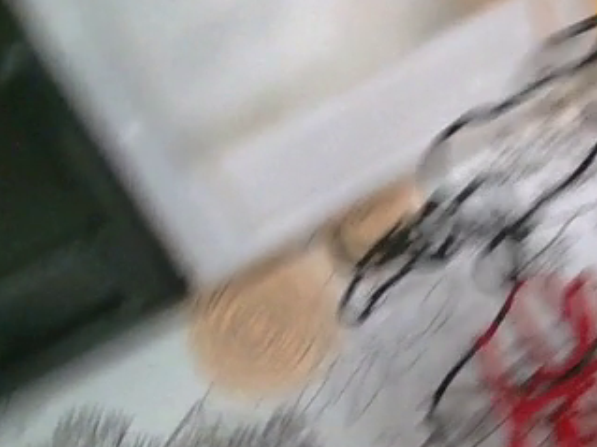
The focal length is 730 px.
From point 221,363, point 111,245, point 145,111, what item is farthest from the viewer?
point 145,111

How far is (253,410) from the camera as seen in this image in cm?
19.6

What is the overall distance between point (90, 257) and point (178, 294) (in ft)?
0.072

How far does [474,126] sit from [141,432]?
12.9 centimetres

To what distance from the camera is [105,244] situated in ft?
0.538

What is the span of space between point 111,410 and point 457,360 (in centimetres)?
9.5

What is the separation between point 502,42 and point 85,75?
0.124 metres

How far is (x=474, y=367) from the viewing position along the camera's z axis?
19.5 centimetres

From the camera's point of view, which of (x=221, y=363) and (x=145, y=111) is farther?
(x=145, y=111)

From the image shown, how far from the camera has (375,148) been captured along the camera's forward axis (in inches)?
7.02

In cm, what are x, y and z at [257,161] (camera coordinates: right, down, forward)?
(-0.9, -1.4, 17.1)

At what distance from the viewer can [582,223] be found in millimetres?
205

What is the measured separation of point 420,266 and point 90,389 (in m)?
0.097

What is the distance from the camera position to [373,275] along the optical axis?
0.205m

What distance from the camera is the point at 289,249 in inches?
8.25

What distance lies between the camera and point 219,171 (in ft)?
0.552

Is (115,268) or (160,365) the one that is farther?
(160,365)

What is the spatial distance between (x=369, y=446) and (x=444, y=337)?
3.6cm

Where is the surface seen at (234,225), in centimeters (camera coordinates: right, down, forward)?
(-1.4, 0.1, 17.2)

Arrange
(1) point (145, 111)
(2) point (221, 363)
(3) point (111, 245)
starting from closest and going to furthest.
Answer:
(3) point (111, 245) < (2) point (221, 363) < (1) point (145, 111)

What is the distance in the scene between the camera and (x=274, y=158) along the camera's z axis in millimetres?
172

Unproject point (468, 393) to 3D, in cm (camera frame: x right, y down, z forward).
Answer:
(4.6, 4.6, 19.2)

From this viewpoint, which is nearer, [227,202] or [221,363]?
[227,202]
